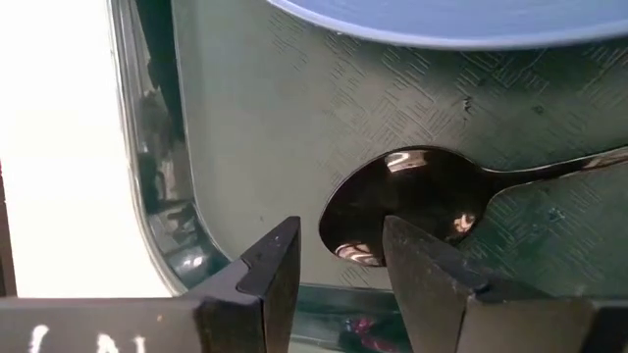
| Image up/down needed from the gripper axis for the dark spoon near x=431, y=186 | Up |
